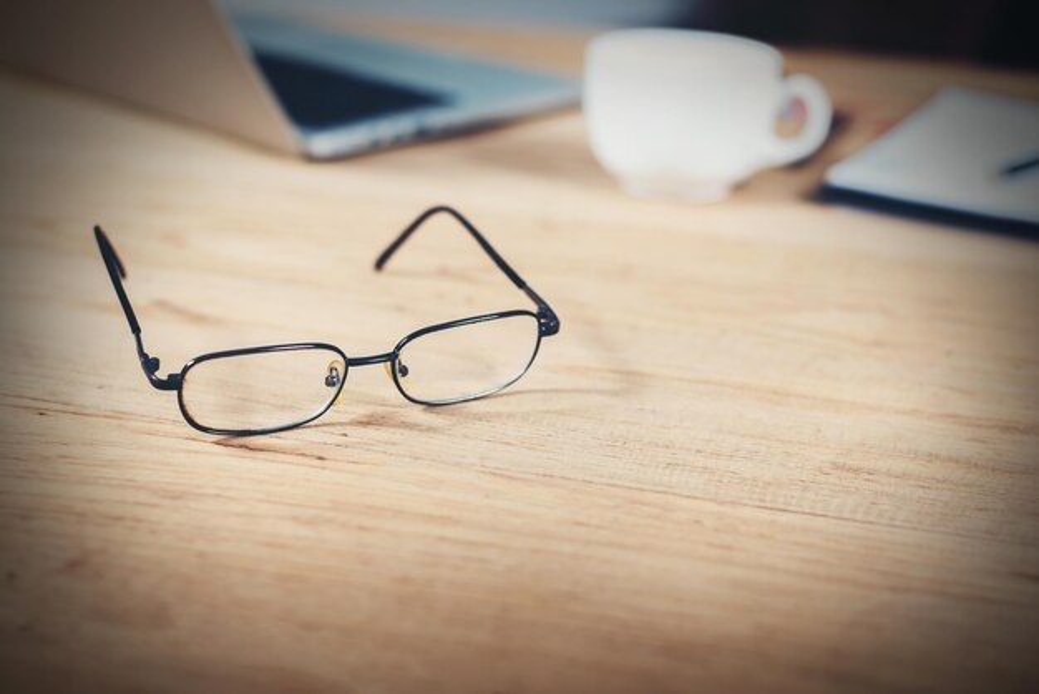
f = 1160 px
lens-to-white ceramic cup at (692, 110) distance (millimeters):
494
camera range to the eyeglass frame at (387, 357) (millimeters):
388
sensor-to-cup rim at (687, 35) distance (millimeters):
500
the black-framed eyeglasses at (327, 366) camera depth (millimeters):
401
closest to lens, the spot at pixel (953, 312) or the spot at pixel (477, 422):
spot at pixel (477, 422)
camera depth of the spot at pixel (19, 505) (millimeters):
343
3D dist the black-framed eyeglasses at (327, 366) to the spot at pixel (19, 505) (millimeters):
108
